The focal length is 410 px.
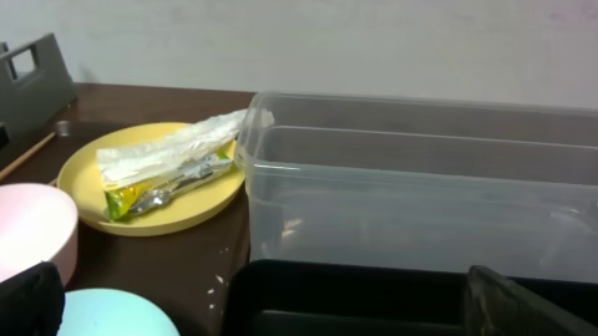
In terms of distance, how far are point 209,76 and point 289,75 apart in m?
0.123

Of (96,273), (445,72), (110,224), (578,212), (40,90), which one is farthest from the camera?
(445,72)

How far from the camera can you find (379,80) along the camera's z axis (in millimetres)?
602

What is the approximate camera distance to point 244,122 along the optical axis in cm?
30.6

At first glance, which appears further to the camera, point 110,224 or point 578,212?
point 110,224

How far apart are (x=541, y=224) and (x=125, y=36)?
1.870 ft

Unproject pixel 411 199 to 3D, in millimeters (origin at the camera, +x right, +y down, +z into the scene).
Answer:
(72, 20, 270)

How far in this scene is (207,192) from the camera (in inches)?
15.47

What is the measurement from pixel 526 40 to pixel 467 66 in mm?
76

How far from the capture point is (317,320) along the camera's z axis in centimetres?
28.4

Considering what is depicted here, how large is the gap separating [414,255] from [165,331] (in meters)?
0.179

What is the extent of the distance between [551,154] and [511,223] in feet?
0.518

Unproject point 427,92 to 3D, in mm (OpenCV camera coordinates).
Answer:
(187, -111, 610)

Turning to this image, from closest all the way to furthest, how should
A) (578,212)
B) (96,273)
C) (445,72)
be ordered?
(578,212)
(96,273)
(445,72)

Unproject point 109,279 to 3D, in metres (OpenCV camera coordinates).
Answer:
(-0.144, 0.085, 0.296)

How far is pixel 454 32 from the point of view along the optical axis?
56.2 centimetres

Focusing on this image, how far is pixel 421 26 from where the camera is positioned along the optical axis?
56.0cm

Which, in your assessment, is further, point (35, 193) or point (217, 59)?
point (217, 59)

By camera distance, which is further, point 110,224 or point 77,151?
point 77,151

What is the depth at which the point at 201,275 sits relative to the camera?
30.7 centimetres

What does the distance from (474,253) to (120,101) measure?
0.497 metres

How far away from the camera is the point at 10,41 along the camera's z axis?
595mm

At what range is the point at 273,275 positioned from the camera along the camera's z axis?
28.2 centimetres
